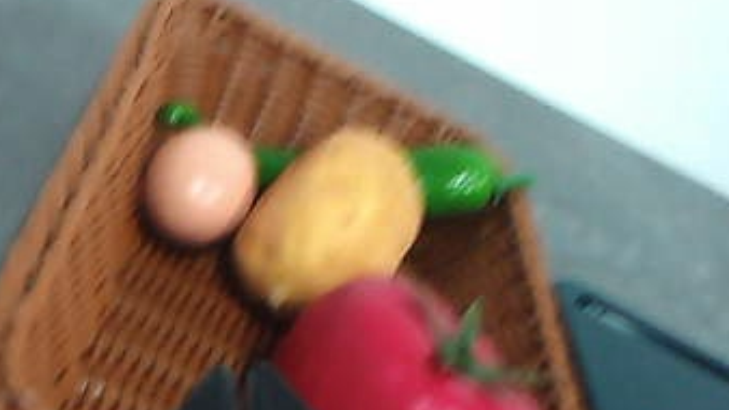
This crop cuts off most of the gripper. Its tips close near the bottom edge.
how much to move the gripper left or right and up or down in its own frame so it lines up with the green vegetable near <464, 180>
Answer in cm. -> 9.9 cm right / 9.2 cm down
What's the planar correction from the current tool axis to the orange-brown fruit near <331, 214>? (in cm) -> 3.0 cm right / 6.9 cm down
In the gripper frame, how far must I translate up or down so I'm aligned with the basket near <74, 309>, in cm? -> 7.8 cm down
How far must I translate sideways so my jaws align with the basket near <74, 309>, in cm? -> 5.3 cm left
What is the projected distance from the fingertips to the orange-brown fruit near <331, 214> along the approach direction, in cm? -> 21.2 cm
